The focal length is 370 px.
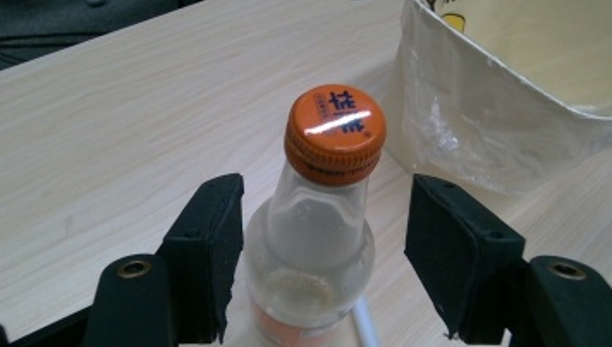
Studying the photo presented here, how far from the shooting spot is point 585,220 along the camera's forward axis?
340mm

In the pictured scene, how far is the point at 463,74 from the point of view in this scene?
243 mm

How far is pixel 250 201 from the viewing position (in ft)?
1.061

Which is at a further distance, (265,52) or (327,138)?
(265,52)

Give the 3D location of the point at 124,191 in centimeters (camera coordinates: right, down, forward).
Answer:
(-15.8, 1.6, 31.9)

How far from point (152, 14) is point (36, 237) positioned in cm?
145.0

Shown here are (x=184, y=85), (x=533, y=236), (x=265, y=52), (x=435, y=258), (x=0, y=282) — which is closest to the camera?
(x=435, y=258)

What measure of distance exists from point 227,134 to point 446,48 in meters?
0.209

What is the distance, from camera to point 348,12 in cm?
49.7

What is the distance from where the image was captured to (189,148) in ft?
1.152

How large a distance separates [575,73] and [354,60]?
0.699 ft

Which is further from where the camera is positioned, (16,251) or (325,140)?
(16,251)

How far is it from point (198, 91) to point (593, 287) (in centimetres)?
38.3

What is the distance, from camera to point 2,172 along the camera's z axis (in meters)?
0.320

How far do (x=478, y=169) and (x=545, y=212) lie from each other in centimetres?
12.9

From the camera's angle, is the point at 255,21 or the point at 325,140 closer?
the point at 325,140

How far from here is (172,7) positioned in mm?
1536

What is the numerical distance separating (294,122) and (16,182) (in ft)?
1.085

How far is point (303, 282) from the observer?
153 mm

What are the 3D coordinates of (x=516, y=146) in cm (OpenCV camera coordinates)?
(13.4, -1.7, 24.2)

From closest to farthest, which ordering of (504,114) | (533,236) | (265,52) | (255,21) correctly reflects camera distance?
1. (504,114)
2. (533,236)
3. (265,52)
4. (255,21)

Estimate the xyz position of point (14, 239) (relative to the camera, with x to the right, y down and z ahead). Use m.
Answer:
(-0.232, 0.053, 0.287)

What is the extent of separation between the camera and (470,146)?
256 millimetres
